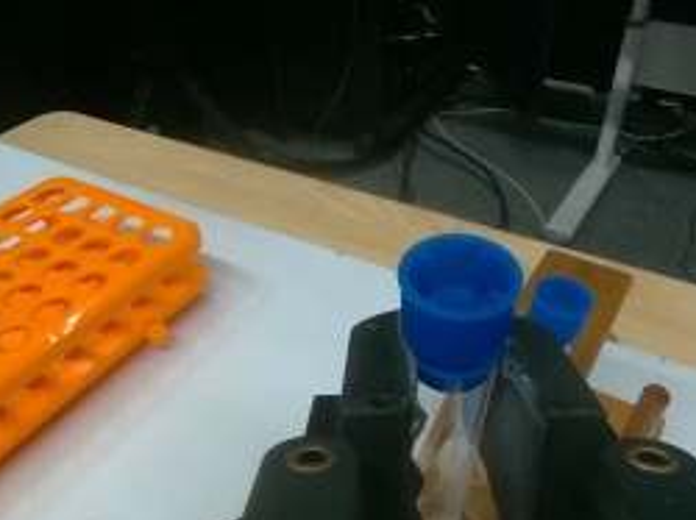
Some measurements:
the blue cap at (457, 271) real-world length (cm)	2.0
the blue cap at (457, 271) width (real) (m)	0.013
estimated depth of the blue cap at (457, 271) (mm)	75
